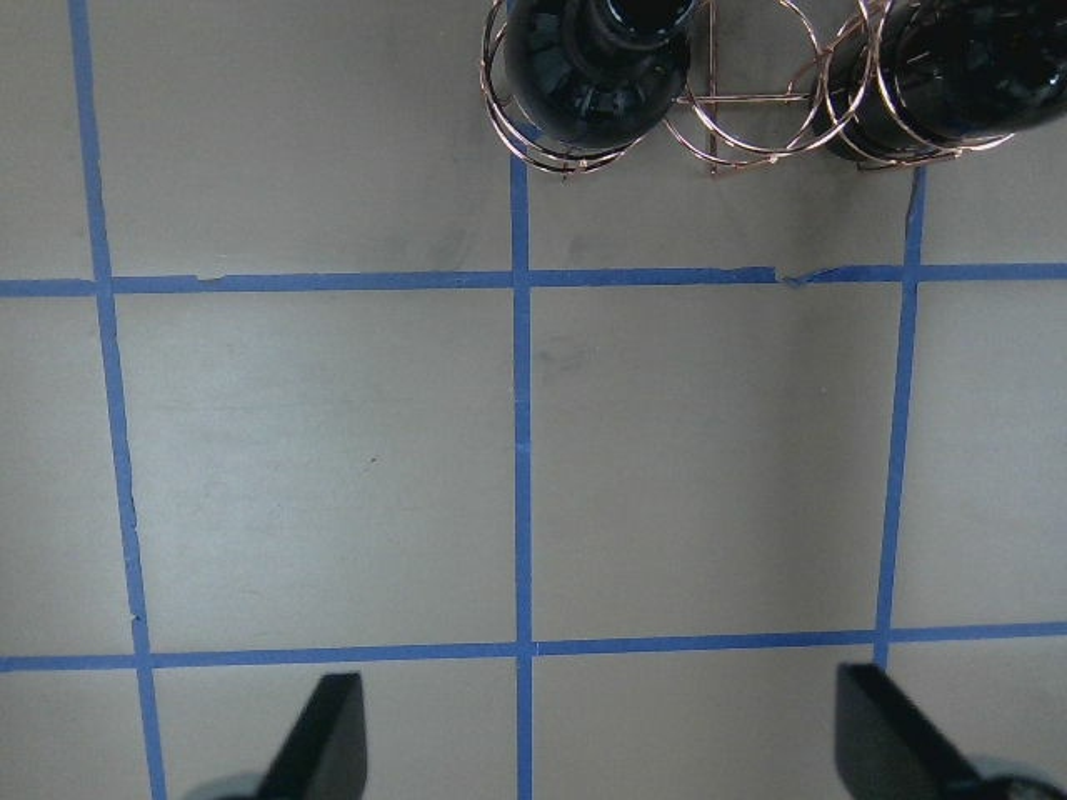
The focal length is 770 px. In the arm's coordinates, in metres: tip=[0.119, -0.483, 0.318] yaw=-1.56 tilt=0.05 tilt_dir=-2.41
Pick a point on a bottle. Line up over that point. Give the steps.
Bottle: at (597, 67)
Spot straight below the gripper: (541, 428)
Offset right in the picture ≈ 0.014 m
Offset up in the picture ≈ 0.158 m
Picture right, in the arm's axes = (cos(yaw), sin(yaw)) = (cos(-1.56), sin(-1.56)) = (0.011, -1.000)
Picture up, in the arm's axes = (-sin(yaw), cos(yaw)) = (1.000, 0.011)
Move = offset right × picture right + offset up × picture up = 0.014 × (0.011, -1.000) + 0.158 × (1.000, 0.011) = (0.158, -0.012) m
New position = tip + move = (0.119, -0.483) + (0.158, -0.012) = (0.277, -0.495) m
Distance to move = √(0.158² + (-0.012)²) = 0.158 m
Lined up before the move (within 0.02 m)? 0.158 ≥ 0.02, so no
